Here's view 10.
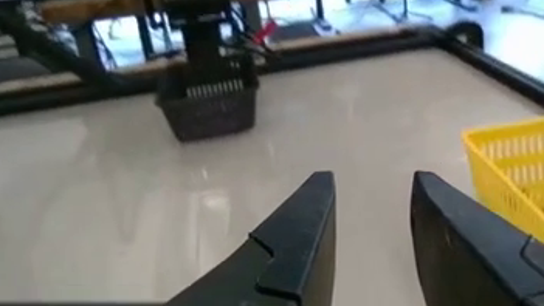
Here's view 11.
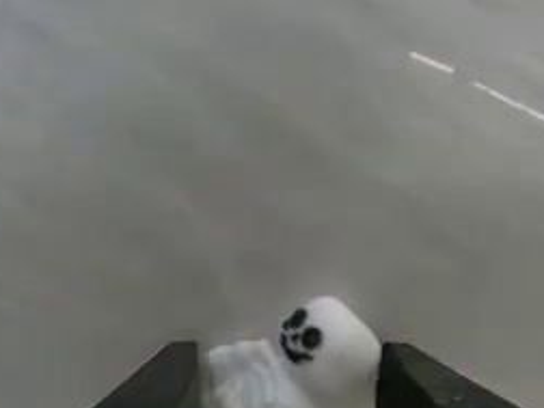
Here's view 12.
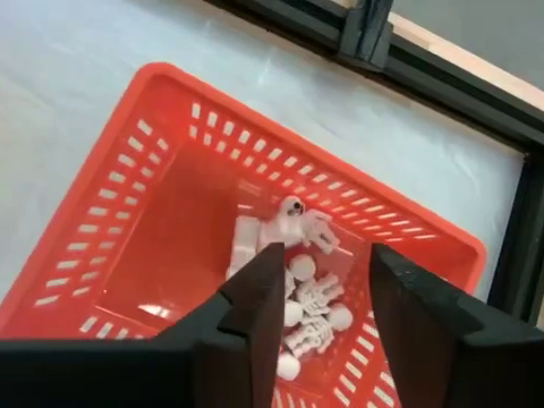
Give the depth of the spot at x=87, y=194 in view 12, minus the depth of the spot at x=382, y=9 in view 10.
-319.9 cm

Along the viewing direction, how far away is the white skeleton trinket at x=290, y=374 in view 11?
10.8 cm

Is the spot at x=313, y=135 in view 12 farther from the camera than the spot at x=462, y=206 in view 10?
yes

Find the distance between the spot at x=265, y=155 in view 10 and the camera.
54.1 cm

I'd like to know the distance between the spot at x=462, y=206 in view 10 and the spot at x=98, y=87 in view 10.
76.6 cm

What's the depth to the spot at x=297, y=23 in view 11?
10.2 cm

